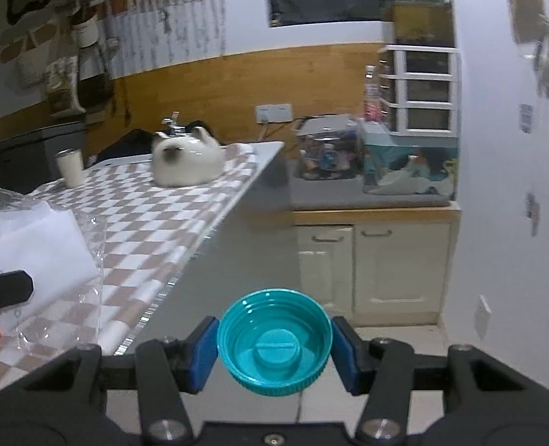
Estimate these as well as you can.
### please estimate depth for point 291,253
Point 291,253 is at a depth of 1049 mm.

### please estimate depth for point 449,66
Point 449,66 is at a depth of 957 mm.

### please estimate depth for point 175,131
Point 175,131 is at a depth of 759 mm.

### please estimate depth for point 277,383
Point 277,383 is at a depth of 117 mm.

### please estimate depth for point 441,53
Point 441,53 is at a depth of 944 mm.

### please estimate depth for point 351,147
Point 351,147 is at a depth of 1308 mm.

